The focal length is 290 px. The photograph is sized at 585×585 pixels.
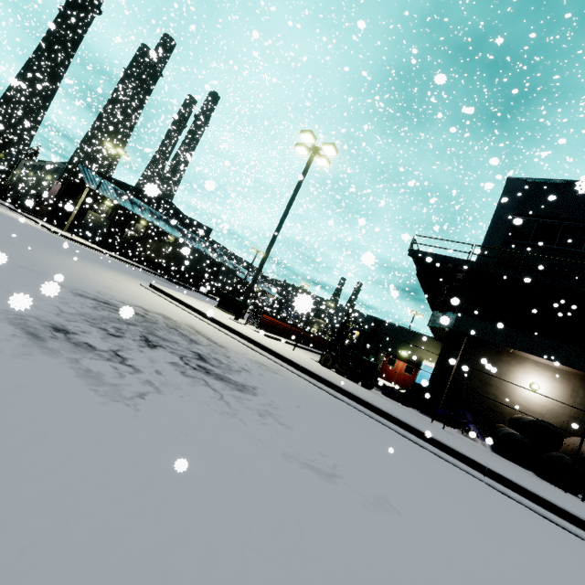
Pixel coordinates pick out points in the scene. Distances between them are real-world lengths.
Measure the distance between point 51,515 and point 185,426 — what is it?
1.40 metres

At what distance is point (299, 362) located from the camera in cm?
926

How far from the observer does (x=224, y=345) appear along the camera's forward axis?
7996 millimetres

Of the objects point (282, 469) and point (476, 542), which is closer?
point (282, 469)

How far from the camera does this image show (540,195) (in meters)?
17.3

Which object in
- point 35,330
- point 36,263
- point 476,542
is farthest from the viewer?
point 36,263

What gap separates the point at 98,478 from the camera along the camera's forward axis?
172cm

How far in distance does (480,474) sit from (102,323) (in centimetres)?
783

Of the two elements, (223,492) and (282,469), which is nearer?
(223,492)

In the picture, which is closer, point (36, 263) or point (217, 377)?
point (217, 377)

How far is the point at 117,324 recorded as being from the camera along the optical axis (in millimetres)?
5199

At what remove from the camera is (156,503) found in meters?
1.72

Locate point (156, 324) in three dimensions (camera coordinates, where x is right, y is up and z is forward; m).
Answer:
(-3.17, -0.74, 6.84)

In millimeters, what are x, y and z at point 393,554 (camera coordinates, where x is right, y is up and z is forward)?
(778, -2016, 2252)

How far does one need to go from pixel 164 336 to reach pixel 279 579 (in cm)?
512

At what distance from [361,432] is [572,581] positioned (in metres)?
2.89

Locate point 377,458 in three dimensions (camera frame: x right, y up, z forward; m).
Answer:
(1.26, -2.45, 4.32)

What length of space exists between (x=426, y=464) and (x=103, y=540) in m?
5.38

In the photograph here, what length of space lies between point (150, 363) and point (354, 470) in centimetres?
300

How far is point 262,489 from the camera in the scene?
91.7 inches

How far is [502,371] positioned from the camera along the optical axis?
15.6 metres

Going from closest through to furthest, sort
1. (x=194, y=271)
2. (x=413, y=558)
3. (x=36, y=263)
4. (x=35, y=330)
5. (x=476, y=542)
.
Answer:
(x=413, y=558) → (x=476, y=542) → (x=35, y=330) → (x=36, y=263) → (x=194, y=271)

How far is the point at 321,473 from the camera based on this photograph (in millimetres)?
3033
